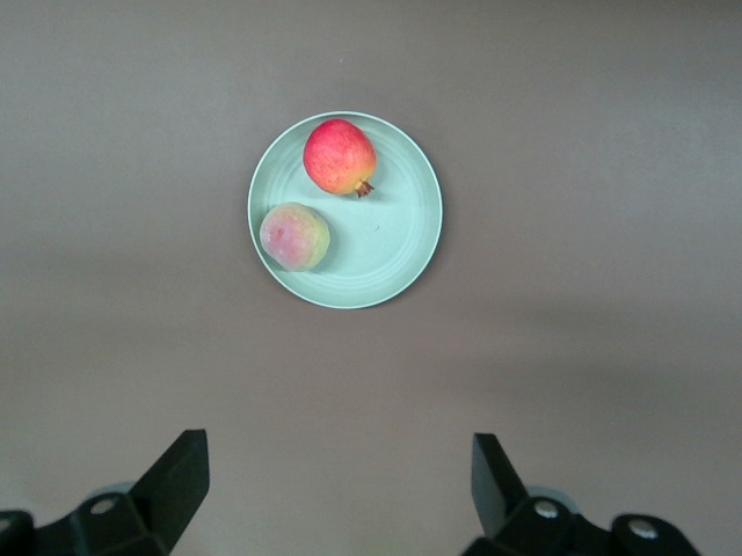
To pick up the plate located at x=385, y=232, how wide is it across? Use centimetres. I'd put it at 22.7 cm.
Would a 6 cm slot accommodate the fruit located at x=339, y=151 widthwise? No.
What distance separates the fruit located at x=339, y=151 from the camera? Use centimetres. It's 45.6 cm away.
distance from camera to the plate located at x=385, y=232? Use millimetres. I'd say 539 mm.
